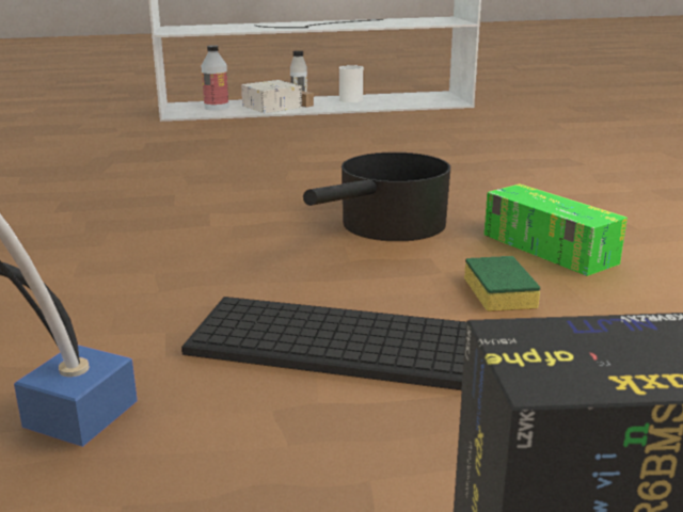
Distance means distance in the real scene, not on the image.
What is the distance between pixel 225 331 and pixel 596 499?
25.23 inches

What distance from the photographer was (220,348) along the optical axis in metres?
0.822

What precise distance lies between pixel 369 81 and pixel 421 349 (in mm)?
1755

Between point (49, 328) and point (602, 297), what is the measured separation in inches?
26.15

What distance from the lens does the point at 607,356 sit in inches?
10.21

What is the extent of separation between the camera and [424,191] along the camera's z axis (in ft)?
3.698

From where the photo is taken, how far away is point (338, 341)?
2.723 feet

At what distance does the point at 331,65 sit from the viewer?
2764 mm

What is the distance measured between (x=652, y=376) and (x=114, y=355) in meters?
0.582

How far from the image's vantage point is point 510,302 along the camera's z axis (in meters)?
0.933

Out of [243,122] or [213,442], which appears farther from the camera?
[243,122]

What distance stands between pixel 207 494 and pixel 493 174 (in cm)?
100.6

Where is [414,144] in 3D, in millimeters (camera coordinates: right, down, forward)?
(162, -247, 1692)

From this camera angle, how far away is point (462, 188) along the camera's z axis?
4.575ft

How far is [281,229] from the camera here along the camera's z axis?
3.934ft

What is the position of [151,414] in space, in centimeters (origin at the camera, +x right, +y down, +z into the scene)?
(-18.6, 15.5, 72.9)

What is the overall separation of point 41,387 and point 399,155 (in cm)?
75.3

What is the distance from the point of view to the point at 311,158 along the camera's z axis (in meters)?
1.591

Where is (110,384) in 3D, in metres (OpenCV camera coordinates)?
(-0.217, 0.121, 0.702)
